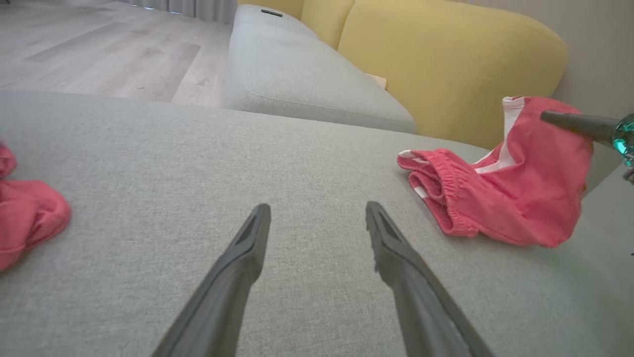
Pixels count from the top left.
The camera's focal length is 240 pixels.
1. Point (499, 154) — depth?
Approximately 30.6 cm
2. does point (383, 123) sit further than 100 cm away from the lens
Nope
3. Camera-to-point (292, 12) range?
Approximately 238.9 cm
4. closer one? point (76, 298) / point (121, 141)
Point (76, 298)
5. what is distance between point (95, 314) and point (121, 141)
Approximately 18.3 cm
6. Report the depth value at point (95, 314).
Approximately 13.2 cm
7. how far away is point (513, 49) from the camera in this shot
Approximately 58.8 cm
